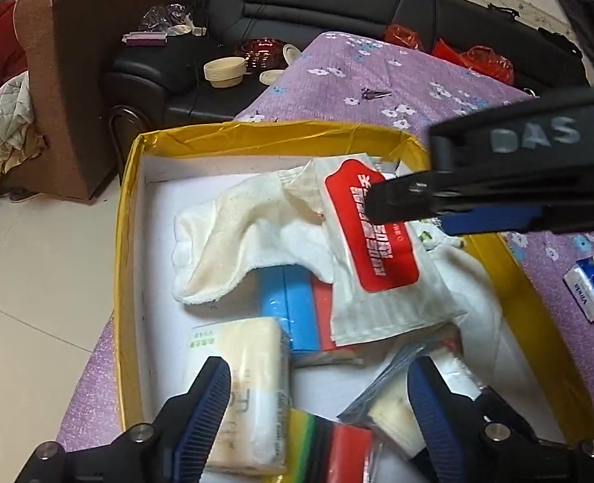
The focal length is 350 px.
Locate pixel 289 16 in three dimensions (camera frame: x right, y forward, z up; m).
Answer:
(-0.046, 1.239, 0.944)

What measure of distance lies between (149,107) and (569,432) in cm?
129.4

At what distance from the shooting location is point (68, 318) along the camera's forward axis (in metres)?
0.95

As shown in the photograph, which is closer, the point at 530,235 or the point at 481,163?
the point at 481,163

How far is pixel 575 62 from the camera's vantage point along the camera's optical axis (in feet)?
3.60

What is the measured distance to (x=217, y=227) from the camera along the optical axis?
0.18 metres

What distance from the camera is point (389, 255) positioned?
17.7cm

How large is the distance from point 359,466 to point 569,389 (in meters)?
0.14

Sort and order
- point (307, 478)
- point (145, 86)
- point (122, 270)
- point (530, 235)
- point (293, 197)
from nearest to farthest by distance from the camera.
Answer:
1. point (307, 478)
2. point (122, 270)
3. point (293, 197)
4. point (530, 235)
5. point (145, 86)

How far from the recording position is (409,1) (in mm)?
1136

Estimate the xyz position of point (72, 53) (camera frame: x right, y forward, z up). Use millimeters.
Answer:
(-730, 832, 622)

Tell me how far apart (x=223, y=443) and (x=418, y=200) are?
11.8 cm

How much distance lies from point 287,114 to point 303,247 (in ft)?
0.67

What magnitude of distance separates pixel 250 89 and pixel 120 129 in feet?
1.70

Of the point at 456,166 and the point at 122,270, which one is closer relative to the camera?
the point at 456,166

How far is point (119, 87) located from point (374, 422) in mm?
1285

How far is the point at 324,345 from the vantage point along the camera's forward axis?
6.37 inches

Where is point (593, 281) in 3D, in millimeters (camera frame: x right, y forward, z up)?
(262, 224, -29)

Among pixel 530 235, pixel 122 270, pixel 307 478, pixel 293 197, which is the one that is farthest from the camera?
pixel 530 235

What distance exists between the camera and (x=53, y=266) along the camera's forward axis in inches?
42.15

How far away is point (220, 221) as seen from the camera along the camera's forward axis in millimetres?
181

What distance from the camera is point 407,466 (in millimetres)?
141

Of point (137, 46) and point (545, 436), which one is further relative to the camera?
point (137, 46)
